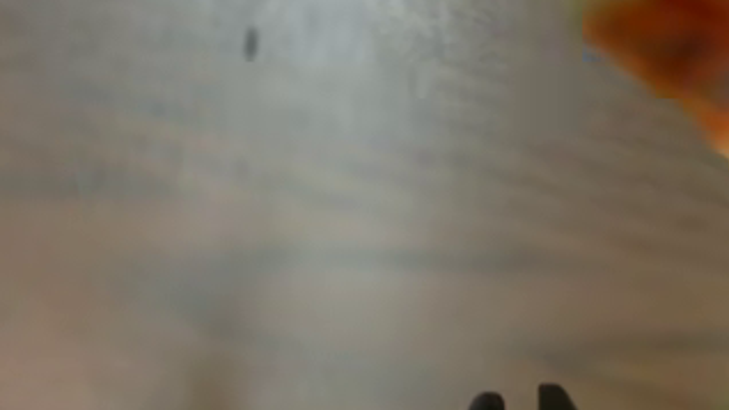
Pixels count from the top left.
How far is the surface at (312,312) located from the surface at (466,349)? Reply in plain English. They're about 4.1 cm apart.
please estimate depth for the surface at (569,35)
Reply in plain English. Somewhere near 10.6 cm.
Which is nearer to the camera, would you say: the surface at (682,404) or the surface at (629,163)? Reply in plain English. The surface at (629,163) is nearer the lens.
